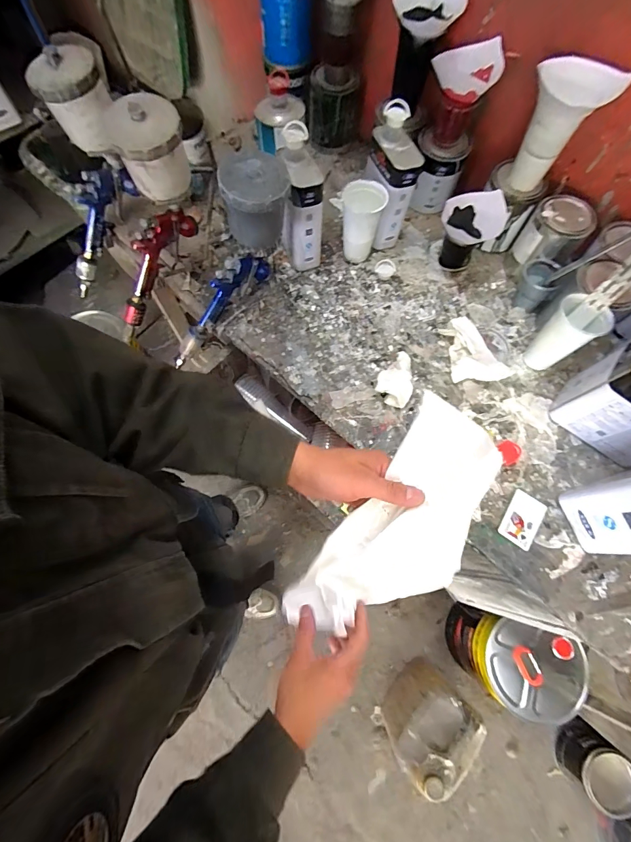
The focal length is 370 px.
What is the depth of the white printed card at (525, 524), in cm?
63.1
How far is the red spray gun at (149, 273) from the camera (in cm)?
72.9
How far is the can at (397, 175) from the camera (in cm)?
73.2
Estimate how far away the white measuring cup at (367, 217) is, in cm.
73.9
